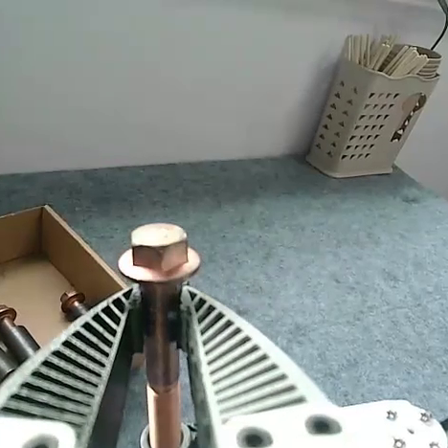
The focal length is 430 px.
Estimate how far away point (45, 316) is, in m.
0.34
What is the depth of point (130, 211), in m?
0.48
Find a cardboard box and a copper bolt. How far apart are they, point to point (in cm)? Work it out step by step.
Cardboard box: pixel (18, 258), depth ≈ 38.0 cm
Copper bolt: pixel (74, 308), depth ≈ 33.3 cm
Gap in the image plane ≈ 6.9 cm
Depth gap = 38.0 - 33.3 = 4.7 cm
Straight-line distance = √(gap in the image plane² + depth gap²) = √(6.9² + 4.7²) = 8.3 cm
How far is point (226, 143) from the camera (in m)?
0.61
